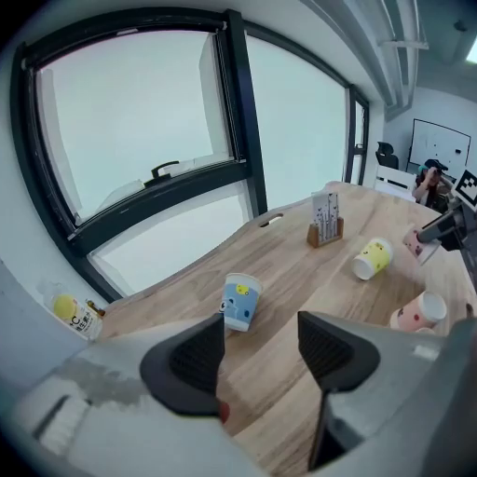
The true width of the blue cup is 6 cm.
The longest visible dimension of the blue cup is 9 cm.
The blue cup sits 21 cm from the camera.
